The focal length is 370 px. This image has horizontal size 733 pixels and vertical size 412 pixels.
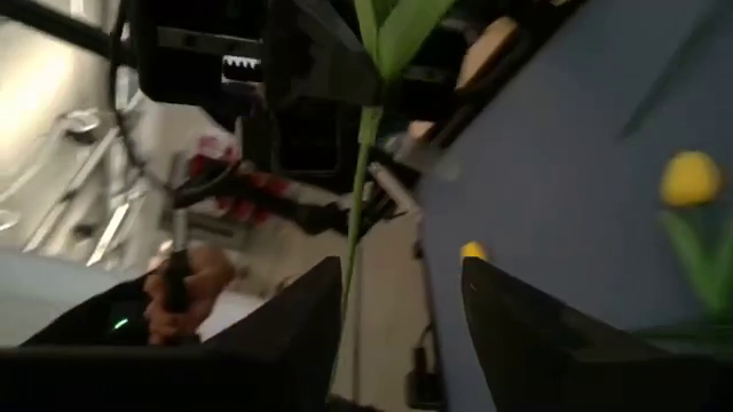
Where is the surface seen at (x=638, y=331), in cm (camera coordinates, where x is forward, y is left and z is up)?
(33.1, -24.1, -11.0)

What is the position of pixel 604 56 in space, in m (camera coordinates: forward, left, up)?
(0.461, -0.293, 0.190)

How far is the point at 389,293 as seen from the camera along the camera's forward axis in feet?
7.392

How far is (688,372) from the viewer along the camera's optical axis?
39 mm

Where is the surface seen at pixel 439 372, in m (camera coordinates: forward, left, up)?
(0.541, -0.102, -0.240)

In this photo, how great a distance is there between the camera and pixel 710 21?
362 mm

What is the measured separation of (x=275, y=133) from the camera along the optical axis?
0.783 ft

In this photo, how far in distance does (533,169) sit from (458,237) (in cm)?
16.1

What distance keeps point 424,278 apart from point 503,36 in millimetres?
449

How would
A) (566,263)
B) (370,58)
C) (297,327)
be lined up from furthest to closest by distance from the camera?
(566,263)
(370,58)
(297,327)

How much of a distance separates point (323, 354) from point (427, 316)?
56.4 cm

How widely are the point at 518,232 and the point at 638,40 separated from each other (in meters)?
0.262

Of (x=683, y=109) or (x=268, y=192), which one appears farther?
(x=268, y=192)

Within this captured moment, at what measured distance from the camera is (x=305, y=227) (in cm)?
91.2

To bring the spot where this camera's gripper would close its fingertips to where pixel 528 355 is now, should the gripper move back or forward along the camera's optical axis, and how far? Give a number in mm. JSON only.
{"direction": "back", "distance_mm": 40}

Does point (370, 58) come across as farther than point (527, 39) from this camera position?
No

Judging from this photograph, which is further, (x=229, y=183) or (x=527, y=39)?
(x=229, y=183)

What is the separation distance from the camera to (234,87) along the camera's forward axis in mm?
204

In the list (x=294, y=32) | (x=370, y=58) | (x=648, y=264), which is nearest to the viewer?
(x=370, y=58)

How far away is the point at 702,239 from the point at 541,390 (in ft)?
1.134

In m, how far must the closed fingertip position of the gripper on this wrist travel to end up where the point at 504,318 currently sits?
0.036

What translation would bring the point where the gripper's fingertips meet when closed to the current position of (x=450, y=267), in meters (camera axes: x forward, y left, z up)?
(0.493, -0.120, -0.077)

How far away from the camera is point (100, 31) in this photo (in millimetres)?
564

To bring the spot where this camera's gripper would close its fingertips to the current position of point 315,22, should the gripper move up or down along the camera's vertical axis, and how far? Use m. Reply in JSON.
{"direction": "up", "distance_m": 0.098}

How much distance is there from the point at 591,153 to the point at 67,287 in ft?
9.631

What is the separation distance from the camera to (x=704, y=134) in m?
0.335

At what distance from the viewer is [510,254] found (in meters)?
0.497
